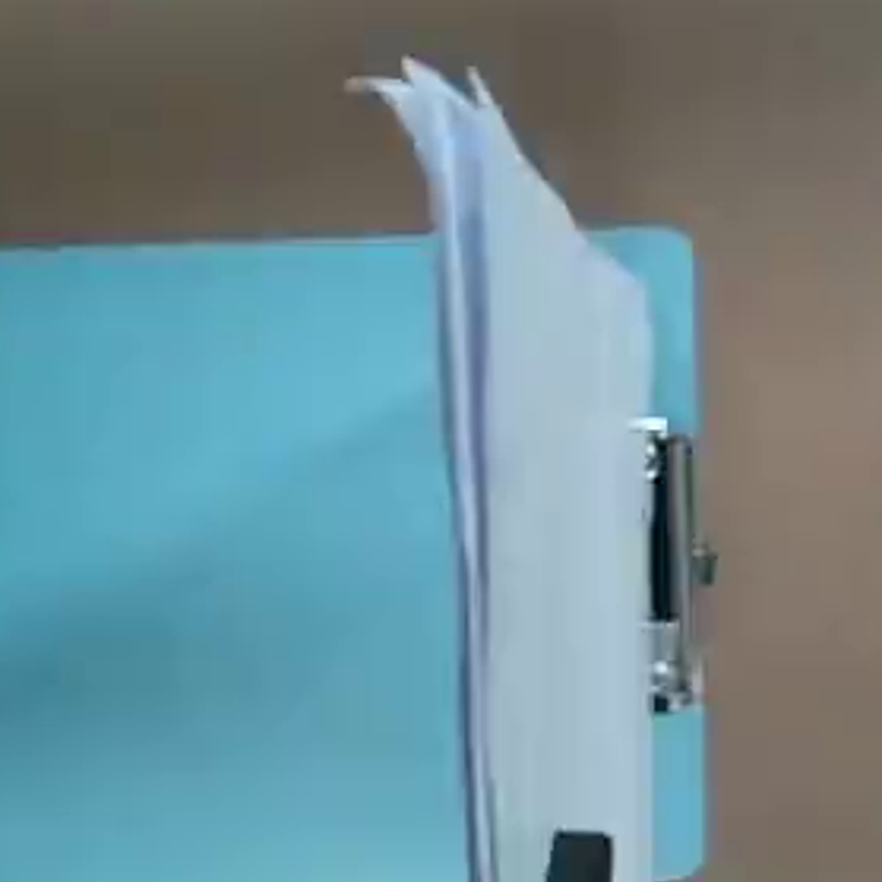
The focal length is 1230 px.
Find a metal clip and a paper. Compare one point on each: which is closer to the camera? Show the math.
Metal clip: pixel (684, 561), depth: about 40.1 cm
Paper: pixel (542, 317), depth: about 14.6 cm
Comparison: 14.6 < 40.1
Closer to the camera: paper
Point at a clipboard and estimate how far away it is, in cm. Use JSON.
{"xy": [58, 561], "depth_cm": 37.2}
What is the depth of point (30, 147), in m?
0.352
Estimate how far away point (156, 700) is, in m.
0.384
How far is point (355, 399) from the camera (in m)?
0.380
